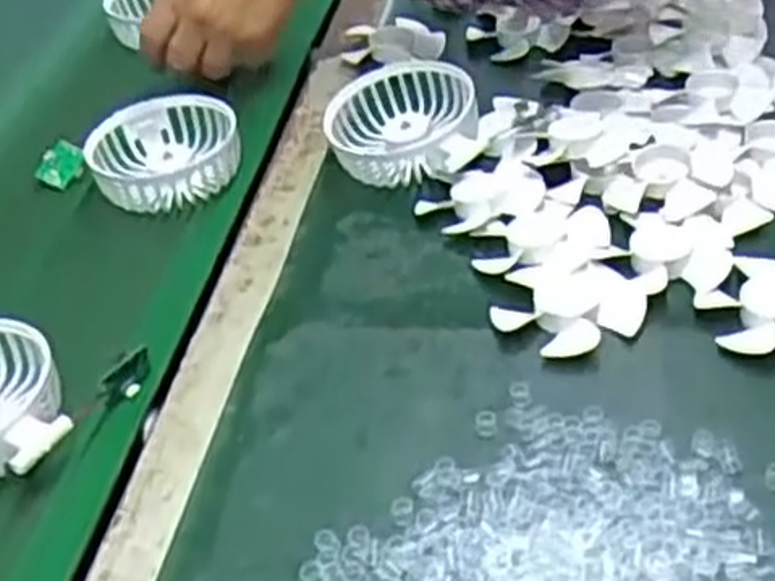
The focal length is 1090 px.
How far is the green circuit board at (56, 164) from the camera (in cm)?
68.0
